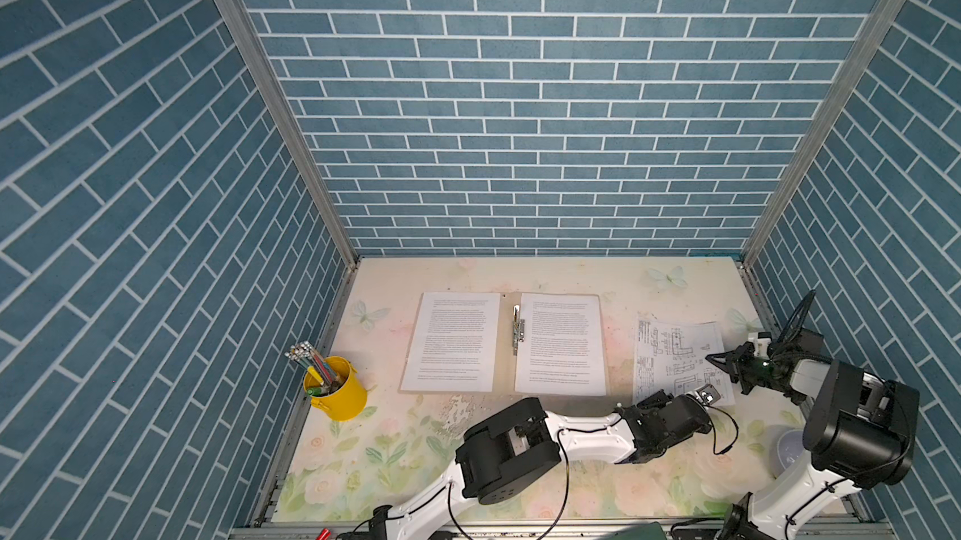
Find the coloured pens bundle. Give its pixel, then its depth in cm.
(321, 378), 85.7 cm
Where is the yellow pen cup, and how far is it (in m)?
(334, 386), 0.828 m
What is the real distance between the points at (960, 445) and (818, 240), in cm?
49.3
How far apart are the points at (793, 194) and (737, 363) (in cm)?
52.4
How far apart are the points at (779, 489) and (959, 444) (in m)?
0.324
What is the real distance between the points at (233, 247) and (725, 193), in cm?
114.1
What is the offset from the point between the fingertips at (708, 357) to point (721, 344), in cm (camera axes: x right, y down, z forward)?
4.1, -2.6, 2.3
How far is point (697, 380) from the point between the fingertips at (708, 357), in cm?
7.6
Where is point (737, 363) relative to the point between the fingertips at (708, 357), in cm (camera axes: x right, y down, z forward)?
1.6, -0.3, -10.5
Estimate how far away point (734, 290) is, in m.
1.192
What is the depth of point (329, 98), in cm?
91.8
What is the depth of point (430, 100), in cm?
91.8
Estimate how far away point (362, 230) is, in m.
1.212
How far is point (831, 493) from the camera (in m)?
0.534
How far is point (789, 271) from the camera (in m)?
1.097
